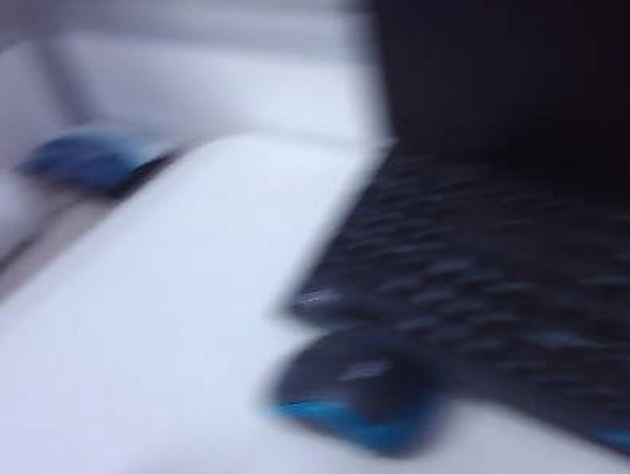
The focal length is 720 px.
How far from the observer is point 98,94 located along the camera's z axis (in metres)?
0.76

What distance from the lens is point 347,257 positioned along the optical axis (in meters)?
0.44

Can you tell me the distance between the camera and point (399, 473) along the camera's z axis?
0.35 metres

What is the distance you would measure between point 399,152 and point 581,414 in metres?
0.21

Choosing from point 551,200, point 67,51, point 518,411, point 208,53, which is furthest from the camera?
point 67,51

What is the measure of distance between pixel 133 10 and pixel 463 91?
1.246 ft

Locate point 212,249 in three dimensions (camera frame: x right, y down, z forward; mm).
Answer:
(-74, 9, 534)

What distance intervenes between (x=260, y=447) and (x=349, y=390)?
0.06m

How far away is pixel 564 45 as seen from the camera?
33.2 cm

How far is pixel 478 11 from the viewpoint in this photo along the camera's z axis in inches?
13.76

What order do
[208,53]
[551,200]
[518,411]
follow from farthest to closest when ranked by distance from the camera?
[208,53] > [551,200] > [518,411]

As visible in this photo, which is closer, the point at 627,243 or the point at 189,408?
the point at 627,243

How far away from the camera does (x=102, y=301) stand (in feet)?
1.69

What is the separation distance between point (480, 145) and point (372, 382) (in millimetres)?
148

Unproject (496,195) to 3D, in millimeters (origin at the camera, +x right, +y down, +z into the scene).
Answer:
(108, -25, 421)

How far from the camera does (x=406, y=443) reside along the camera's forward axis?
0.36 metres

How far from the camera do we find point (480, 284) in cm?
39.1

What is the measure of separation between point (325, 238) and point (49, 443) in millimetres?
198

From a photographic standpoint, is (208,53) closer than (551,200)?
No

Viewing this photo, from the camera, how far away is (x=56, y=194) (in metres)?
0.74

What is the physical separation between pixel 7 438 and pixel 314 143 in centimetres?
32.0

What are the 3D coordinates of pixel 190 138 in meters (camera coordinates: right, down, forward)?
(-0.120, -0.095, 0.721)
